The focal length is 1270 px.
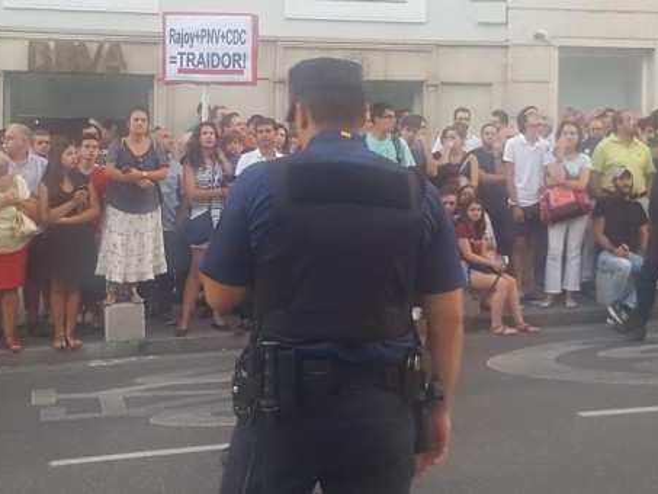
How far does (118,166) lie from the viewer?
36.2 feet

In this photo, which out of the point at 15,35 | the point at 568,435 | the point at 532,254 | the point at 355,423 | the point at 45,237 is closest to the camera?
the point at 355,423

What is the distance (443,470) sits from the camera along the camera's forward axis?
22.4 ft

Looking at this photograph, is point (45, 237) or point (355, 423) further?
point (45, 237)

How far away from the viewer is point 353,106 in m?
3.61

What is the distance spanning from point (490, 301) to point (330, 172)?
8.91 metres

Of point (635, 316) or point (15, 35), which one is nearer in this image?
point (635, 316)

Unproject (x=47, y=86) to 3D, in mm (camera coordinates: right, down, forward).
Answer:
(-3997, -2279, 18130)

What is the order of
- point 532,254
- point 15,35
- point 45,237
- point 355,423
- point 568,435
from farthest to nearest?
point 15,35 > point 532,254 > point 45,237 > point 568,435 > point 355,423

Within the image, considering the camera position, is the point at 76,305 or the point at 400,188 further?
the point at 76,305

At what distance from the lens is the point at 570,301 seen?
12.9 meters

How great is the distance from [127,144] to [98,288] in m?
1.44

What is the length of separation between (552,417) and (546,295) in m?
5.14

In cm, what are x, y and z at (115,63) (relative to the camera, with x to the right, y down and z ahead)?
(-302, -260, 1802)

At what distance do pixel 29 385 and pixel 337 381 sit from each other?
22.4 feet

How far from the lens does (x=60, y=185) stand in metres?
11.1

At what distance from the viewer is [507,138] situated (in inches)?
560

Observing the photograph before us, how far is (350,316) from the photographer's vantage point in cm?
349

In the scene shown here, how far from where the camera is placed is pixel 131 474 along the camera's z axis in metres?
6.92

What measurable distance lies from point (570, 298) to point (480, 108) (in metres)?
6.89

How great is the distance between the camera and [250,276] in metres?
3.61

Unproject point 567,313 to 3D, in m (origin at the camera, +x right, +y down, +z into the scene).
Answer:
(2.39, 0.66, 12.62)

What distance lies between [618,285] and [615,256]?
1.11 feet
